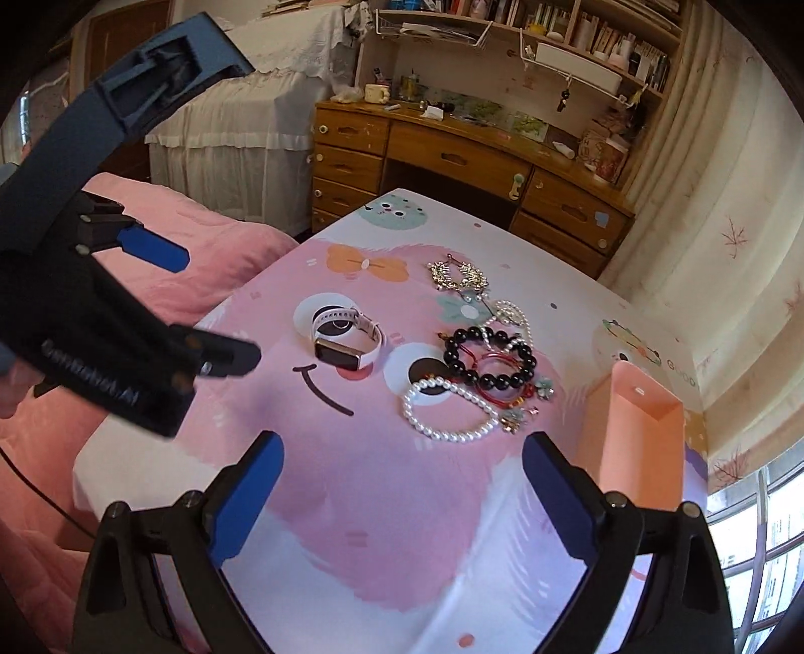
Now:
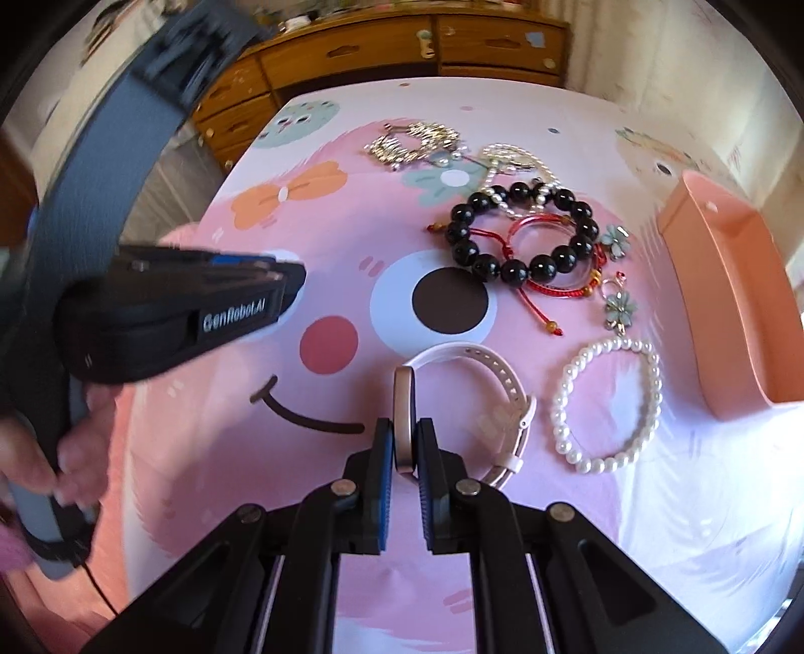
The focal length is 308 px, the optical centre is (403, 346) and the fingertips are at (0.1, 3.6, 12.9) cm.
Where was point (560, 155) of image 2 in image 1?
[545, 324]
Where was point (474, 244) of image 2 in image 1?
[457, 353]
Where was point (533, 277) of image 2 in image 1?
[479, 383]
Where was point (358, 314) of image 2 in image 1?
[378, 359]
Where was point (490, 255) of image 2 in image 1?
[462, 363]
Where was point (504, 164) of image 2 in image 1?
[504, 316]
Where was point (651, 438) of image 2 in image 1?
[514, 501]
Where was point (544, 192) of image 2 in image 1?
[513, 342]
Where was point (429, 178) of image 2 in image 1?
[454, 305]
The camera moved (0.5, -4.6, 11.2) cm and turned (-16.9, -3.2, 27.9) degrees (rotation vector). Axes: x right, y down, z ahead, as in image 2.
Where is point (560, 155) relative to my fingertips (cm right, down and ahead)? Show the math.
Match in image 1: (545, 324)
Lens distortion: too large to triangulate
Estimated depth: about 19.9 cm
Right of the camera: about 13.4 cm
Down from the camera: about -16.3 cm
Offset = (right, down, depth) - fingertips = (13.4, -16.3, 19.9) - (0.1, 3.6, 12.9) = (13.3, -19.9, 7.0) cm
Between the fingers? no
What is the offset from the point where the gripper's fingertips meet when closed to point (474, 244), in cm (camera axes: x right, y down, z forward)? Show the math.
Match in image 1: (457, 353)
Lens distortion: too large to triangulate
Estimated depth: about 15.9 cm
Right of the camera: about 3.9 cm
Down from the camera: about -5.6 cm
Offset = (right, down, depth) - fingertips = (3.9, -5.6, 15.9) - (0.1, 3.6, 12.9) = (3.8, -9.2, 3.0) cm
Between the fingers? no
